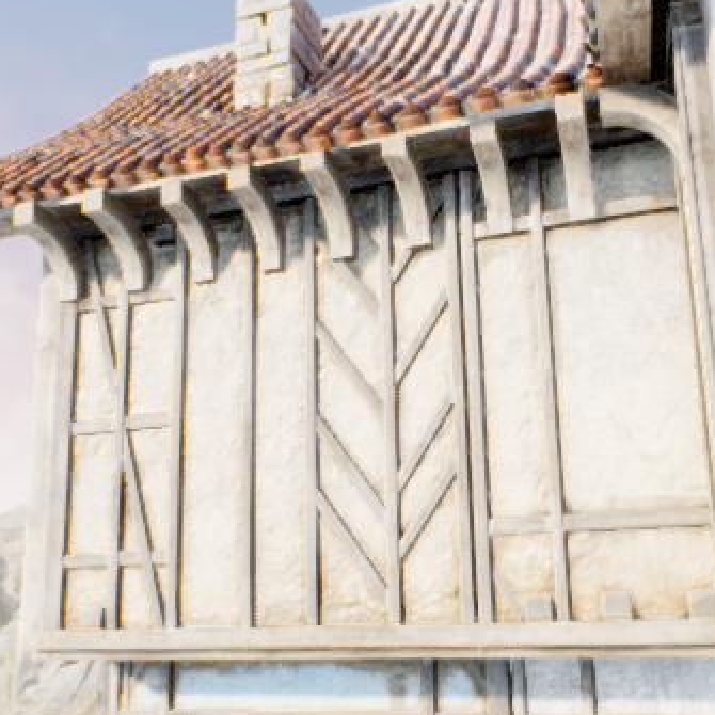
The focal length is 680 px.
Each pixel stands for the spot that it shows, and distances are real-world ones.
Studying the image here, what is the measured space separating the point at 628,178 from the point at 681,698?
3110 millimetres

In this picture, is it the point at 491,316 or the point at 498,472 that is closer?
the point at 498,472

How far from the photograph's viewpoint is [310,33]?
6347 millimetres

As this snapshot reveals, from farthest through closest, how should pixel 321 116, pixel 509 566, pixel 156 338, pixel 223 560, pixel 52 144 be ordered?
pixel 52 144
pixel 156 338
pixel 321 116
pixel 223 560
pixel 509 566

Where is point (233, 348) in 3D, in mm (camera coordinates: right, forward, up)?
(-787, 4765, 38)

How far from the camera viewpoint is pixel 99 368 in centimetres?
518

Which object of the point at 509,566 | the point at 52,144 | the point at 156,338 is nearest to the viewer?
the point at 509,566

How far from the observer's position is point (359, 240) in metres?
4.58

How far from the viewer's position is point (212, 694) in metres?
4.87

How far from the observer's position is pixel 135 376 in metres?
5.03

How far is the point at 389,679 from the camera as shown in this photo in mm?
4380

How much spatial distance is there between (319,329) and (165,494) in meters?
1.50

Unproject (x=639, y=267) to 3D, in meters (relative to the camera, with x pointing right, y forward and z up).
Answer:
(1.63, 3.79, 0.52)

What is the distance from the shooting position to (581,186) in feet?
12.8

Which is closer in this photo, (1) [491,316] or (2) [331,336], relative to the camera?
(1) [491,316]

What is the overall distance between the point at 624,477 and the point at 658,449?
0.24 m

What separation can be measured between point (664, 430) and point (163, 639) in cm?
332

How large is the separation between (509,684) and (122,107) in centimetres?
614

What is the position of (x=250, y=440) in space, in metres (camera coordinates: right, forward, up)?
(-0.65, 4.50, -0.55)

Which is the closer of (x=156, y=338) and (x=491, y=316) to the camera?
(x=491, y=316)

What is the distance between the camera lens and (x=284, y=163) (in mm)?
4471

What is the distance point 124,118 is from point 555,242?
14.6 feet

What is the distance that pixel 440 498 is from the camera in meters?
3.90
